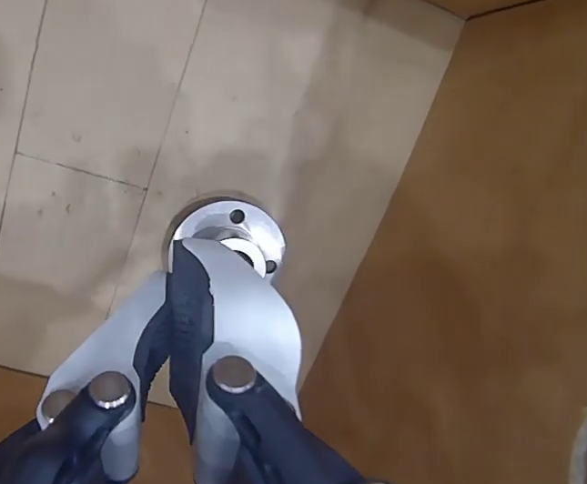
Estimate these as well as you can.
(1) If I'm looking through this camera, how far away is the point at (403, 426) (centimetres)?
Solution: Roughly 17.6 cm from the viewpoint.
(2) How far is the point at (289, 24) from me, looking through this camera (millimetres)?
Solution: Close to 195 mm.
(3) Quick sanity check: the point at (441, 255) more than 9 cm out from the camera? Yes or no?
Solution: yes
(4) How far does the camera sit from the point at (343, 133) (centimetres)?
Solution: The camera is 21.5 cm from the point at (343, 133).
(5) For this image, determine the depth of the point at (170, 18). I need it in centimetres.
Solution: Roughly 18.0 cm from the viewpoint.
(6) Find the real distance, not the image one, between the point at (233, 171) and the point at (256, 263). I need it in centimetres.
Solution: About 4.4 cm, straight-line.
